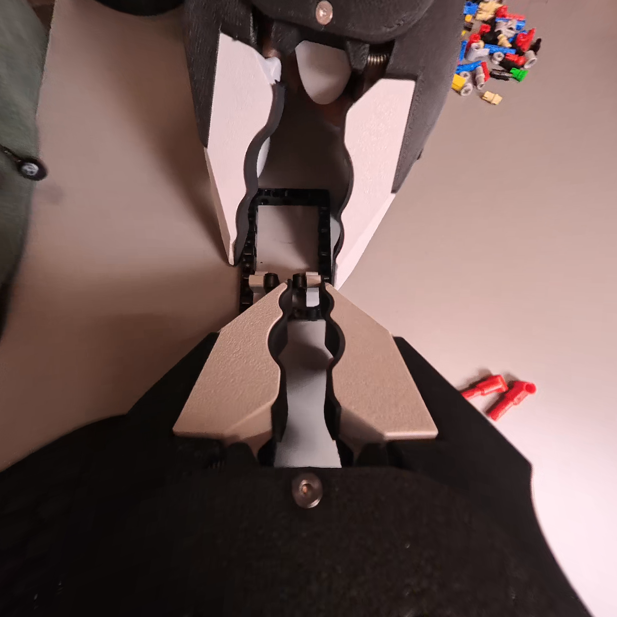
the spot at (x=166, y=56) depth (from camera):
0.201 m
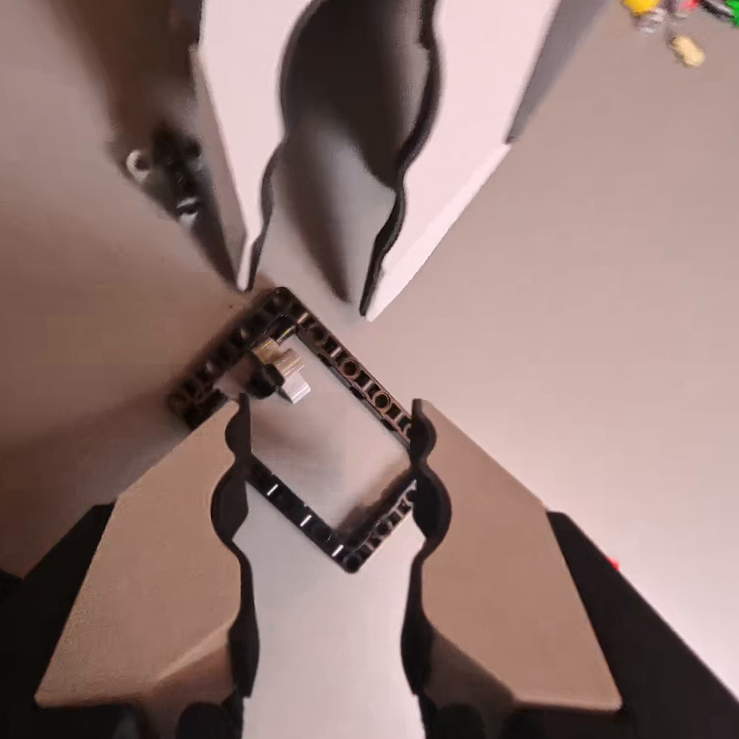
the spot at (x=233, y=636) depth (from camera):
0.063 m
